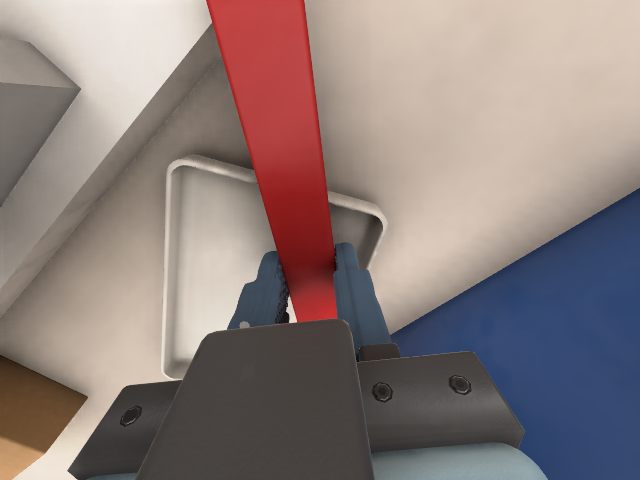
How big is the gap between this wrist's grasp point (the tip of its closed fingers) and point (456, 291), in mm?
115

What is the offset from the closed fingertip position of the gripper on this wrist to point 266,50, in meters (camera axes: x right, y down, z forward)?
(-0.012, -0.079, -0.070)

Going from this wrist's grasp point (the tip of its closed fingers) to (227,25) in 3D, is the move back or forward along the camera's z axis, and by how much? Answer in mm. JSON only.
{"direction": "back", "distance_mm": 74}

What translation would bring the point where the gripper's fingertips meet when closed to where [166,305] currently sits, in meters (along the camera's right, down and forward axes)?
(-0.093, 0.026, 0.012)

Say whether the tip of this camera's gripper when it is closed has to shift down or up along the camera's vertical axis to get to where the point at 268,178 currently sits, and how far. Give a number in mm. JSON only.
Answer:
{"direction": "up", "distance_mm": 42}

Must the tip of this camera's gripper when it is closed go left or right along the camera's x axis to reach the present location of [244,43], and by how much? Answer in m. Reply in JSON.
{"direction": "left", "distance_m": 0.019}

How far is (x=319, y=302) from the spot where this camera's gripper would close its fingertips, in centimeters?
2.3

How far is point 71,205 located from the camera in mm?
132

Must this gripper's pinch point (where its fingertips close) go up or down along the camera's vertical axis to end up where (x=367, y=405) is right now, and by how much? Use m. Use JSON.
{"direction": "down", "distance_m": 0.021}

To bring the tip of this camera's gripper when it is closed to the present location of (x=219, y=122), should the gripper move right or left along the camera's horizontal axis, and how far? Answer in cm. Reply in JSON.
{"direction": "left", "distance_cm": 4.8}

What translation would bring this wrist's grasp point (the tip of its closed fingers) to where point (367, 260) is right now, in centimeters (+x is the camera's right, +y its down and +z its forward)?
(3.4, -0.4, 0.3)

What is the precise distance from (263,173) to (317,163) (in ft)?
0.076

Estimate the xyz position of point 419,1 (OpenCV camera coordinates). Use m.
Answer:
(0.045, -0.108, 0.120)

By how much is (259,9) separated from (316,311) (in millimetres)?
144

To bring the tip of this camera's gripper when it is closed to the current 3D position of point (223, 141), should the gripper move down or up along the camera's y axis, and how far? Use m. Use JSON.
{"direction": "up", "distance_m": 0.070}

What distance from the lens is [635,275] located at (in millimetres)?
134

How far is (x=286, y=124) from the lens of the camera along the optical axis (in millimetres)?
101

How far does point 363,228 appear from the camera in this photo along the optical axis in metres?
0.167

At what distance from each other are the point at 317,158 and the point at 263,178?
0.025 metres

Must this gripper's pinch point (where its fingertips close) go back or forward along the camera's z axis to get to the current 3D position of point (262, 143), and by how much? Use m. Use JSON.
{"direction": "back", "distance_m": 0.053}
